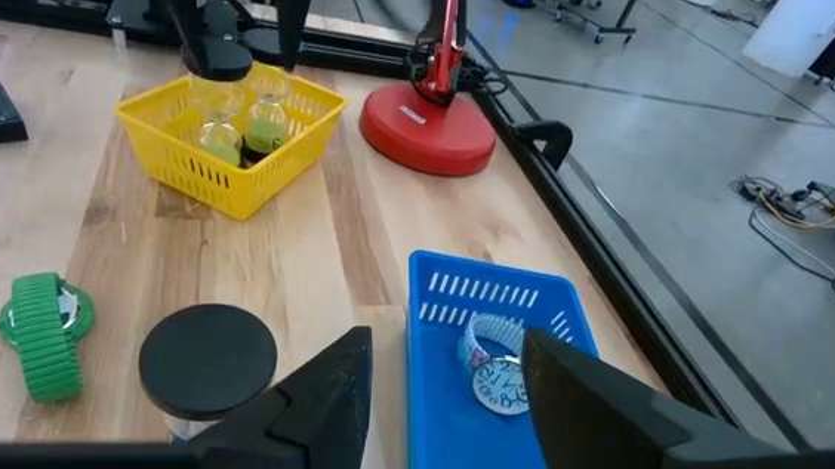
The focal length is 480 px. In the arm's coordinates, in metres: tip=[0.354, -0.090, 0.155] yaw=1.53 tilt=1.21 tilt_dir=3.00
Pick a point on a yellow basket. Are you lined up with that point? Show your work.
Yellow basket: pixel (154, 108)
Where the gripper would land if lowered vertically: below the image
Offset right in the image ≈ -0.173 m
Offset up in the image ≈ 0.276 m
Image right, in the arm's axes = (cos(yaw), sin(yaw)) = (cos(1.53), sin(1.53)) = (0.041, 0.999)
Image up, in the arm's axes = (-sin(yaw), cos(yaw)) = (-0.999, 0.041)
Move = offset right × image right + offset up × image up = -0.173 × (0.041, 0.999) + 0.276 × (-0.999, 0.041) = (-0.283, -0.162) m
Goal = tip + move = (0.354, -0.090) + (-0.283, -0.162) = (0.071, -0.252) m
Length of the move = √((-0.283)² + (-0.162)²) = 0.326 m
Lined up (within 0.02 m)? 0.326 ≥ 0.02, so no
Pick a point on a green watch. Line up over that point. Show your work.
Green watch: pixel (45, 317)
Where the gripper would land if lowered vertically: below the image
Offset right in the image ≈ -0.155 m
Offset up in the image ≈ 0.085 m
Image right, in the arm's axes = (cos(yaw), sin(yaw)) = (cos(1.53), sin(1.53)) = (0.041, 0.999)
Image up, in the arm's axes = (-sin(yaw), cos(yaw)) = (-0.999, 0.041)
Move = offset right × image right + offset up × image up = -0.155 × (0.041, 0.999) + 0.085 × (-0.999, 0.041) = (-0.091, -0.151) m
Goal = tip + move = (0.354, -0.090) + (-0.091, -0.151) = (0.263, -0.241) m
Length of the move = √((-0.091)² + (-0.151)²) = 0.176 m
Lined up before moving (within 0.02 m)? 0.176 ≥ 0.02, so no
